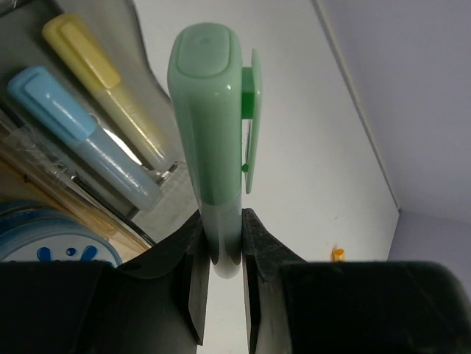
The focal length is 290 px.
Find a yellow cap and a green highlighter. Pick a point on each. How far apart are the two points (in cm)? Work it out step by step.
Yellow cap: pixel (68, 35), depth ≈ 16.1 cm
Green highlighter: pixel (215, 92), depth ≈ 5.8 cm
Gap in the image plane ≈ 11.2 cm
Depth gap = 16.1 − 5.8 = 10.3 cm
Distance = √(gap in the image plane² + depth gap²) = √(11.2² + 10.3²) = 15.2 cm
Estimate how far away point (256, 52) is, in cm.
28.0
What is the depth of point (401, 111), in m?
0.548
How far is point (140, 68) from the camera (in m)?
0.185
